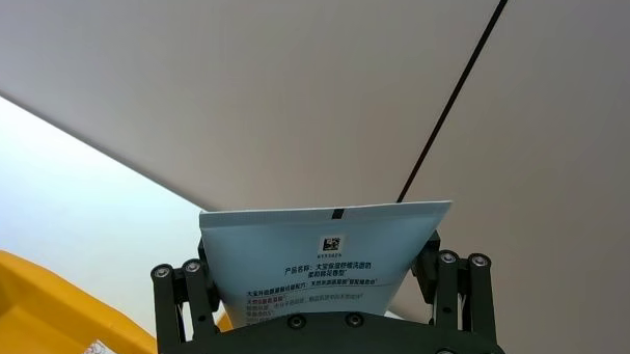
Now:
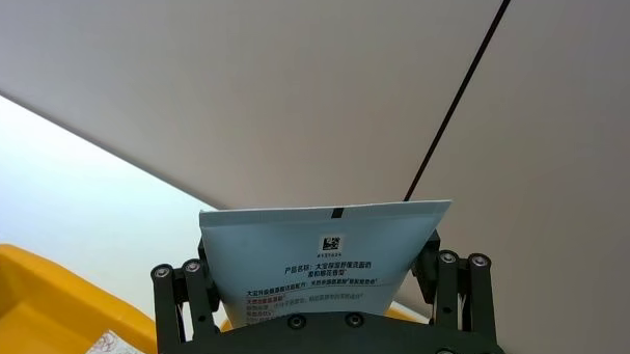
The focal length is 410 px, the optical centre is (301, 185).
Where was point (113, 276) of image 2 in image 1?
[107, 280]
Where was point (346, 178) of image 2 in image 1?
[336, 188]
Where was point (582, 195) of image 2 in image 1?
[565, 214]
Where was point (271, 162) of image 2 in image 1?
[263, 170]
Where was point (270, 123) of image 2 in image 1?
[262, 132]
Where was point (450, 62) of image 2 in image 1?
[437, 81]
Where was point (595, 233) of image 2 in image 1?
[577, 251]
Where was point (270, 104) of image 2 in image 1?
[262, 114]
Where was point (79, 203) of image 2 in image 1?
[75, 206]
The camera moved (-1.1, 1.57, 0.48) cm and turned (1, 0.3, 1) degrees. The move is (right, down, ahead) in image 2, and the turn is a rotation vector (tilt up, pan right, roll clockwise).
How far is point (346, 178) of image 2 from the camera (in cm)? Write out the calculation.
Match in image 1: (336, 188)
Lens distortion: small
Corrected for the turn = (336, 188) rotated by (-1, -0.3, -1) degrees = (334, 195)
Shift in y = 195 - 178 = 17 px
Pixels from centre = 195 - 185 = 10 px
Depth = (focal length × move down - pixels from centre × move ahead) / shift = (410 × 1.57 - 10 × 0.48) / 17 = (643.7 - 4.8) / 17 = 638.9 / 17 = 37.6 cm
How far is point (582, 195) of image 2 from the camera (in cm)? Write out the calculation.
Match in image 1: (565, 214)
Lens distortion: small
Corrected for the turn = (565, 214) rotated by (-1, -0.3, -1) degrees = (563, 217)
Shift in y = 217 - 195 = 22 px
Pixels from centre = 217 - 185 = 32 px
Depth = (focal length × move down - pixels from centre × move ahead) / shift = (410 × 1.57 - 32 × 0.48) / 22 = (643.7 - 15.36) / 22 = 628.34 / 22 = 28.6 cm
